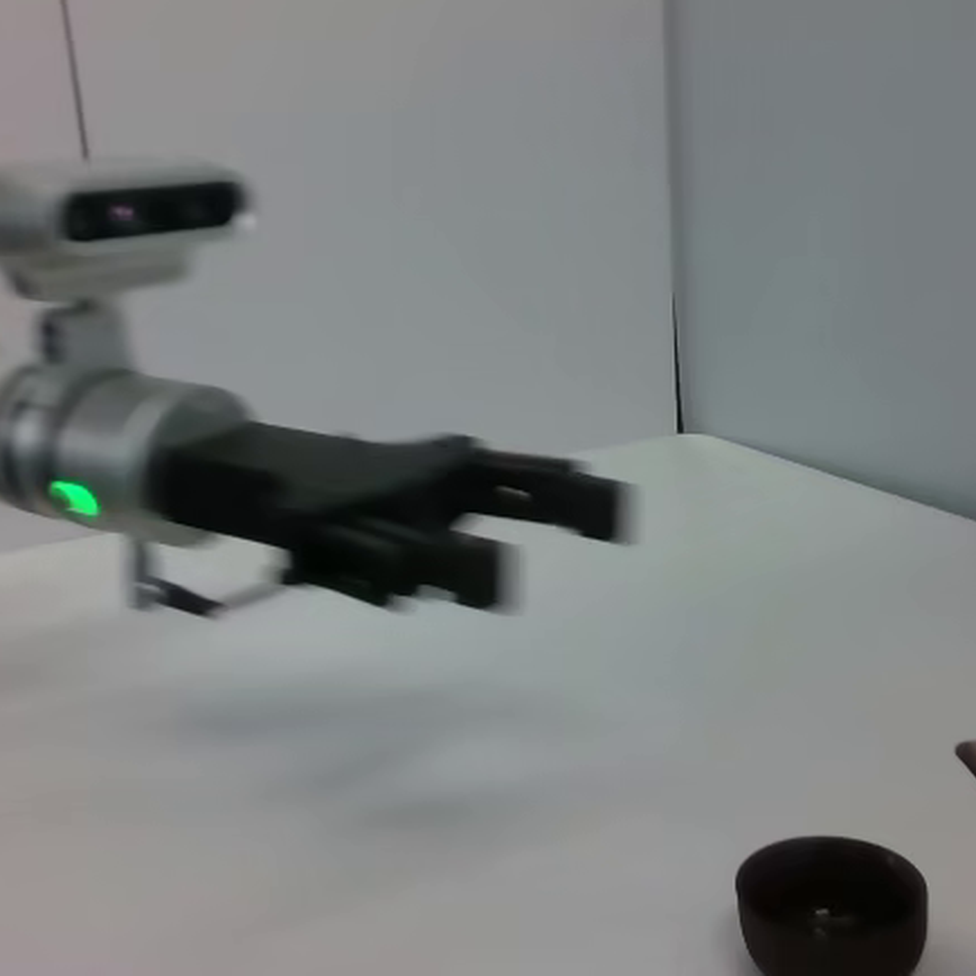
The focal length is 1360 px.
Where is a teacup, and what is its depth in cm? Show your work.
Location: (830, 900)
Endpoints: (738, 906), (927, 906)
Size in pixels = 927 - 738 = 189 px
Physical size ≈ 5.0 cm
Distance from the camera = focal length · physical size / size in pixels = 1360 · 5.0 / 189 = 36.0 cm
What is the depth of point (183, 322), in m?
0.862
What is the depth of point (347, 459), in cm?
47.3
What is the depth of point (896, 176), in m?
0.796
